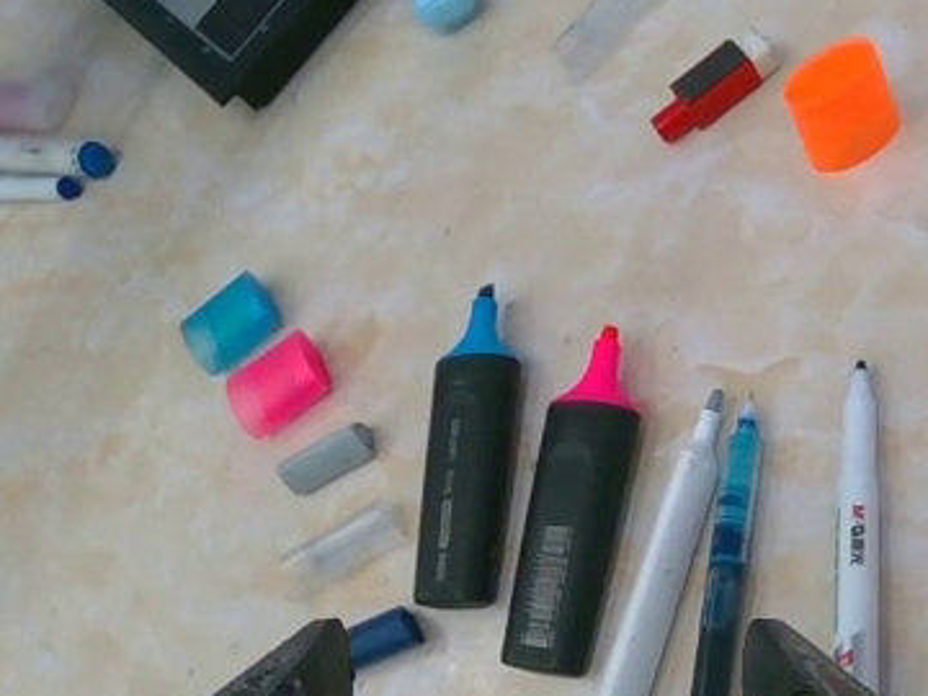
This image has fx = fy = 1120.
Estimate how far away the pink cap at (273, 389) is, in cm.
38.1
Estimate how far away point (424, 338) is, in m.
0.361
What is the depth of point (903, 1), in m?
0.324
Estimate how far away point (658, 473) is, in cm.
30.6
